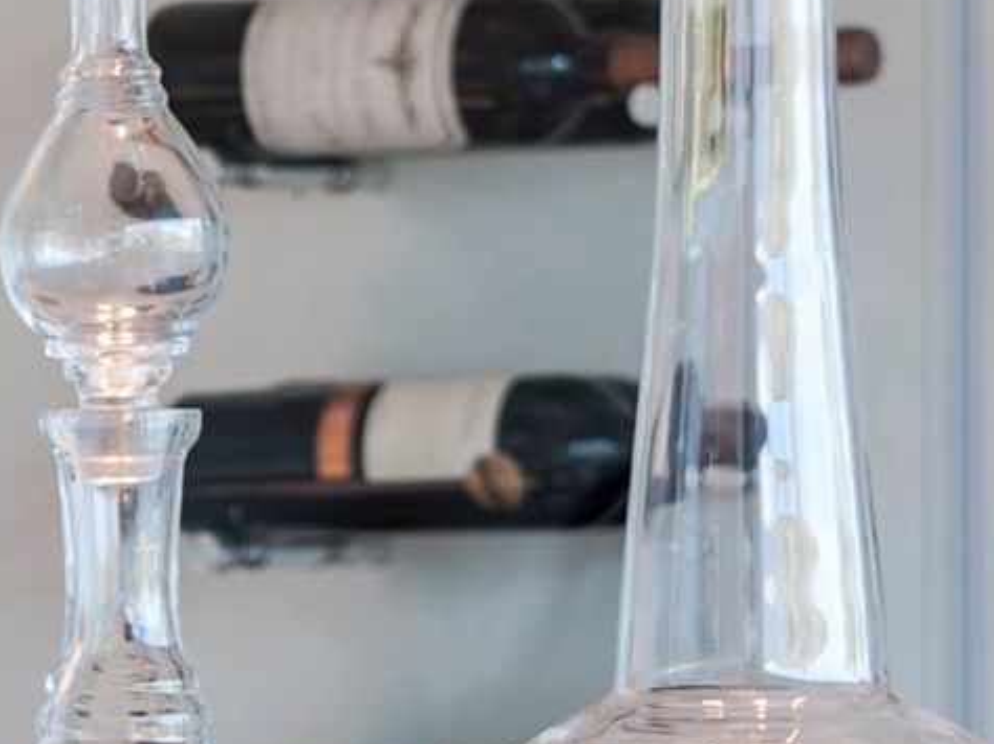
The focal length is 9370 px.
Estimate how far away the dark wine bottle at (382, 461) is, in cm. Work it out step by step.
Edge pixels: (186, 472), (632, 447)
Real size ~ 20.9 cm
Apparent size = sqrt((632 - 186)**2 + (472 - 447)**2) = 447 px
Distance from the camera = focal length * real size / apparent size = 9370 * 20.9 / 447 = 438.1 cm
